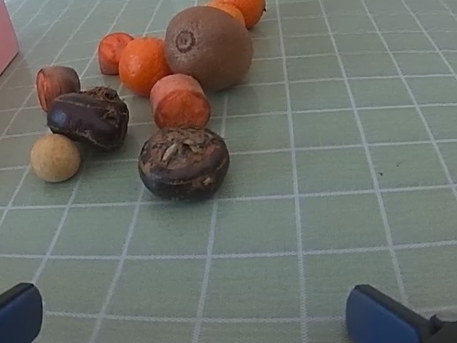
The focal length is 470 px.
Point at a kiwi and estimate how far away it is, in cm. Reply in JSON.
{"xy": [208, 46], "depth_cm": 24.5}
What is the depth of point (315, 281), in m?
0.17
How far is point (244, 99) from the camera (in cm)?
27.3
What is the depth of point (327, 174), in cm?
21.3
